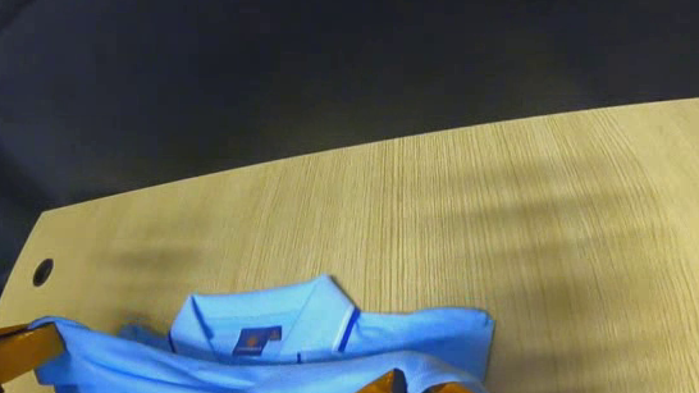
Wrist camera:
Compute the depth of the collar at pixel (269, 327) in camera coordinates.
29.7 cm
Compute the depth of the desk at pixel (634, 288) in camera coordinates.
21.4 cm
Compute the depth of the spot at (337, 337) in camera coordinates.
26.6 cm
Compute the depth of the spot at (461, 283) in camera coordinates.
26.9 cm
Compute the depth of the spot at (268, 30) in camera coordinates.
28.5 cm
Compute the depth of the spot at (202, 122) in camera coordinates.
38.4 cm
